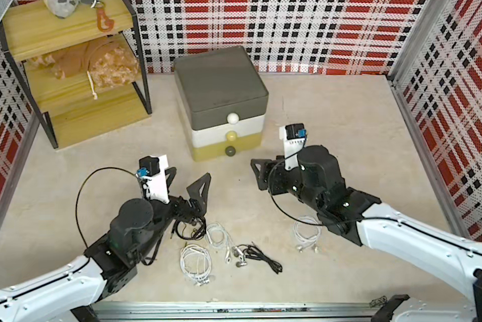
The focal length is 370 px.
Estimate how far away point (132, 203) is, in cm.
62.3
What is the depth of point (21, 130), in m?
1.144
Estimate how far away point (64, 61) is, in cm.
91.4
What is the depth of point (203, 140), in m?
0.956
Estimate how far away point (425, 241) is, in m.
0.510
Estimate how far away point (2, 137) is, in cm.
103.3
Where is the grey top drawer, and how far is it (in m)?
(219, 85), 0.924 m
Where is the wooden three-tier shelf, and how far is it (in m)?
(75, 68), 0.917 m
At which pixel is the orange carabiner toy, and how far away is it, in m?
(105, 25), 0.868 m
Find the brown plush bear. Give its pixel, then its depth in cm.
(110, 63), 90.0 cm
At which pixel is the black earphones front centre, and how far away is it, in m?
(250, 252), 0.866 m
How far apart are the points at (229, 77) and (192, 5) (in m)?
0.283
